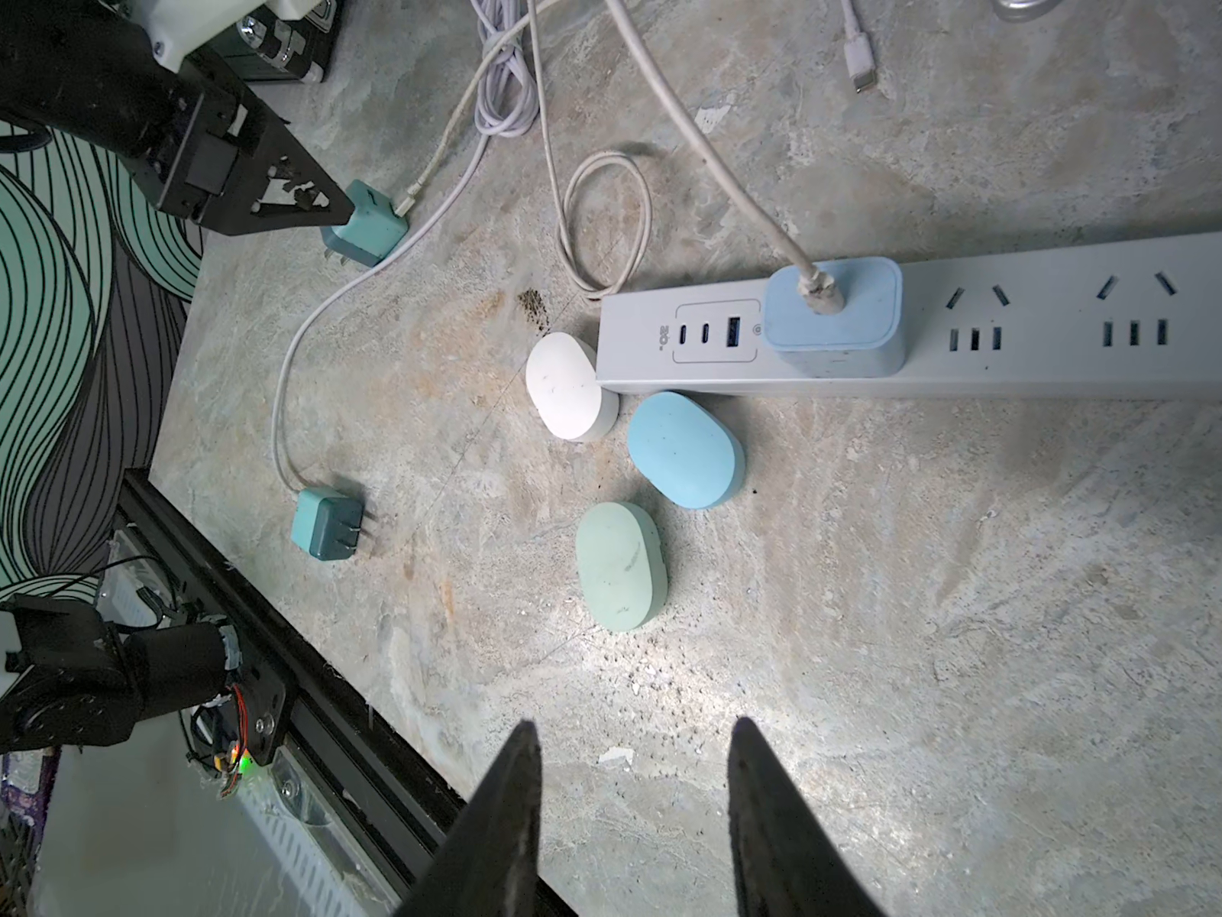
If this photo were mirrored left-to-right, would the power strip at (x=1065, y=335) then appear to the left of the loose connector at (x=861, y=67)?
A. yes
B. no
A

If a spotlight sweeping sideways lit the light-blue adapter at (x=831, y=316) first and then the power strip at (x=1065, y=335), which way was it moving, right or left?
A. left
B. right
B

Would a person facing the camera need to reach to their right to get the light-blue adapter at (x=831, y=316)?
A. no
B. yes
A

